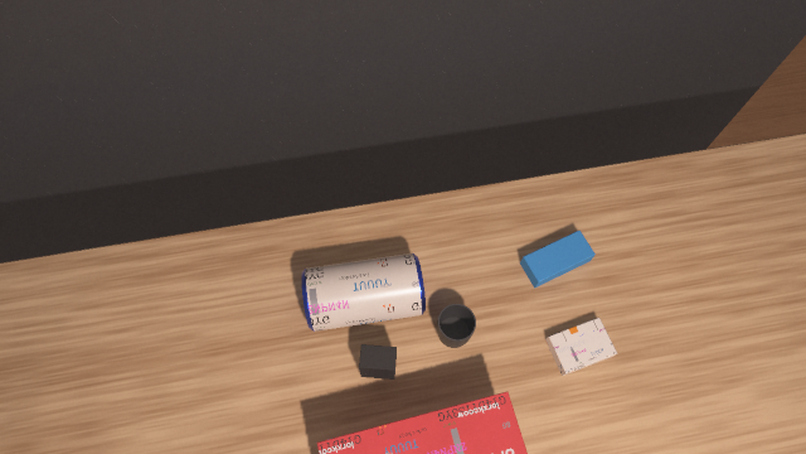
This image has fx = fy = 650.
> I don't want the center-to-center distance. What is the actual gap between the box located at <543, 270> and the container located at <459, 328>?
84 mm
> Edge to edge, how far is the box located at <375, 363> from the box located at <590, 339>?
161 mm
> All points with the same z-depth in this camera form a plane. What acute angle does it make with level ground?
23 deg
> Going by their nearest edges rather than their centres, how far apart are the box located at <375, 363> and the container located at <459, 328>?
48 mm
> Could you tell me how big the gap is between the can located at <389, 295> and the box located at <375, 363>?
26 mm
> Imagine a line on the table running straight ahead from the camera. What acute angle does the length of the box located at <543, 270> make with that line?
62 deg
